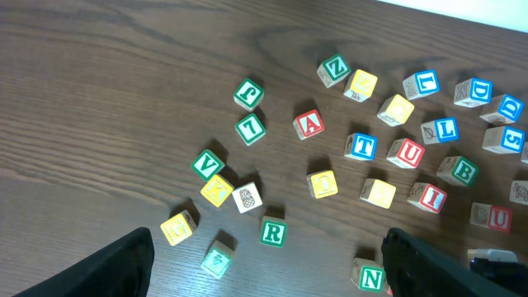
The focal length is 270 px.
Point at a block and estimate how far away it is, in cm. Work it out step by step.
Pixel: (397, 108)
Endpoints: (387, 124), (404, 98)
Apparent size = √((404 - 387)² + (124 - 98)²) = 31 px
Real size ≈ 4.0 cm
Distance from the camera = focal length × real size / apparent size = 270 × 4.0 / 31 = 34.8 cm
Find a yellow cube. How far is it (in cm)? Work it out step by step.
Pixel: (217, 190)
Endpoints: (208, 200), (225, 180)
Apparent size = √((225 - 208)² + (200 - 180)²) = 26 px
Real size ≈ 3.3 cm
Distance from the camera = focal length × real size / apparent size = 270 × 3.3 / 26 = 34.3 cm
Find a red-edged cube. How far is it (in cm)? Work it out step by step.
Pixel: (308, 126)
Endpoints: (295, 130), (320, 119)
Apparent size = √((320 - 295)² + (130 - 119)²) = 27 px
Real size ≈ 3.5 cm
Distance from the camera = focal length × real size / apparent size = 270 × 3.5 / 27 = 35.0 cm
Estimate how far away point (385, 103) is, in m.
0.375
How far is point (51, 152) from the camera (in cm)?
35.9
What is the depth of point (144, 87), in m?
0.372
